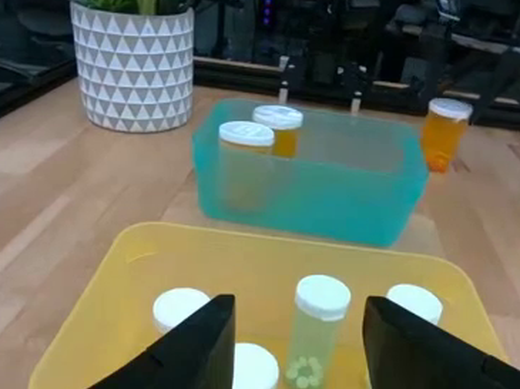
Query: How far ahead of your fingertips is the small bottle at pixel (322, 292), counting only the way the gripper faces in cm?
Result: 10.8
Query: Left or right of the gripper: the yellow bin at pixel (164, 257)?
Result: left
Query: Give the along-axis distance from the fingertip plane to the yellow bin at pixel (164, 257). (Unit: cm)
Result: 14.7
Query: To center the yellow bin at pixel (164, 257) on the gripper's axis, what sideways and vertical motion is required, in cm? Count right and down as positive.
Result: (-6.4, +4.3)
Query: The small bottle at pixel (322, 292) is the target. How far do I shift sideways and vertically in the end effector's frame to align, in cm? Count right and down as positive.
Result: (+2.1, +4.6)
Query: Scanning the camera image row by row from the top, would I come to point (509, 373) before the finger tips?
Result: no
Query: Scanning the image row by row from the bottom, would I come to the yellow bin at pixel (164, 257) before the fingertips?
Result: no
